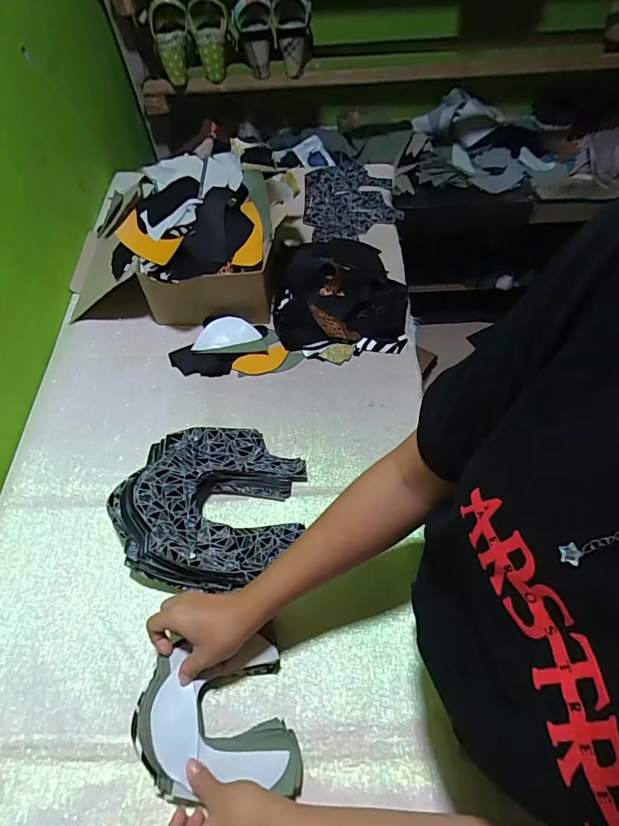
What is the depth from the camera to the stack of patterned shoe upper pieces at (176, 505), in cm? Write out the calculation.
Edges: (112, 523), (303, 525)
Actual size across the line of sight ≈ 23.5 cm
Apparent size = √((303 - 112)² + (525 - 523)²) = 191 px
Focal length ≈ 450 px
Distance from the camera = focal length · actual size / apparent size = 450 · 23.5 / 191 = 55.4 cm
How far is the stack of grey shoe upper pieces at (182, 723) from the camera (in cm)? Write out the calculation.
Edges: (131, 738), (297, 739)
Actual size across the line of sight ≈ 16.6 cm
Apparent size = √((297 - 131)² + (739 - 738)²) = 166 px
Distance from the camera = focal length · actual size / apparent size = 450 · 16.6 / 166 = 45.0 cm
